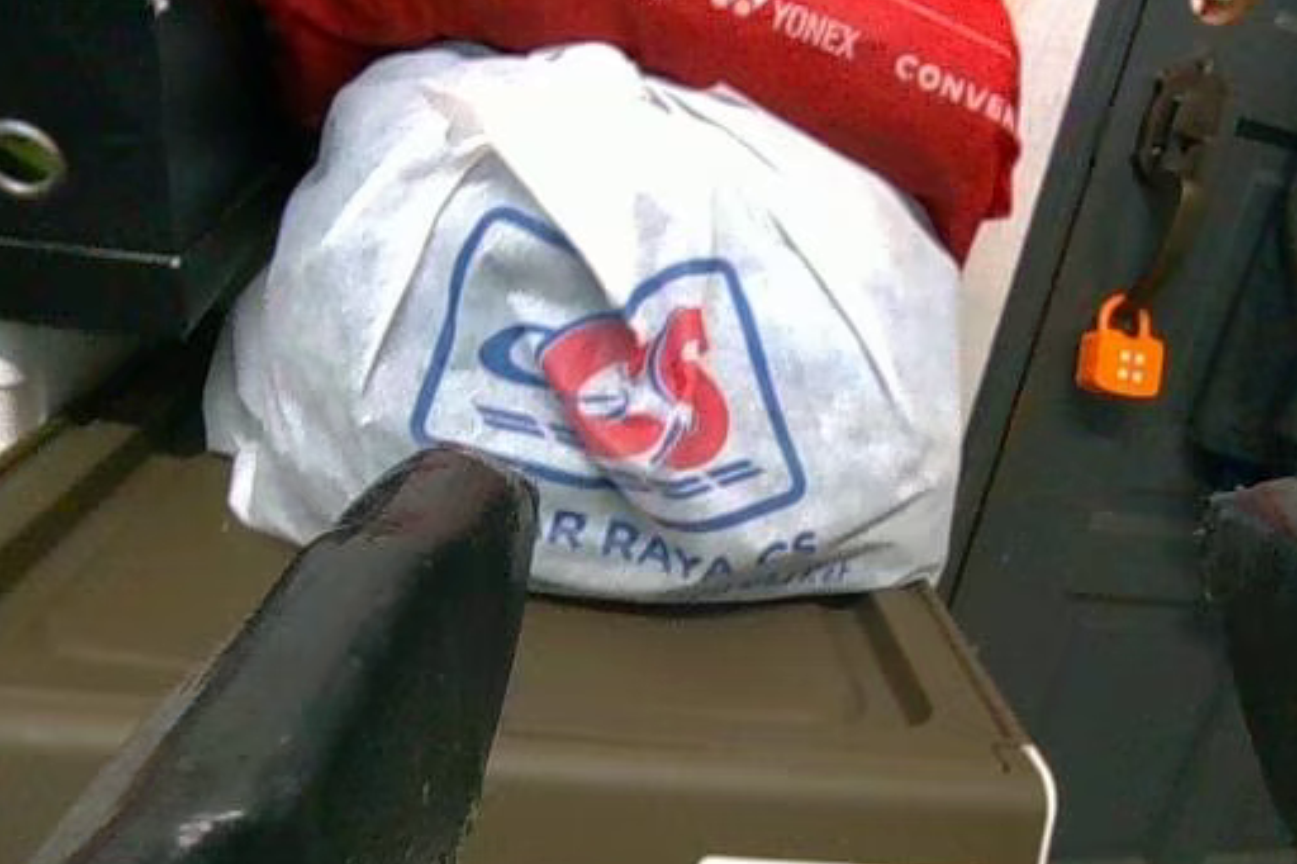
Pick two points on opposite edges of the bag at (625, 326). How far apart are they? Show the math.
True span ~ 30.0 cm
Edge pixels: (273, 260), (955, 389)
Span in pixels = sqrt((955 - 273)**2 + (389 - 260)**2) = 694 px
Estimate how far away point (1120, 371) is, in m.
0.843
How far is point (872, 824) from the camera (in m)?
0.343
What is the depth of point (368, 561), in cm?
7.0
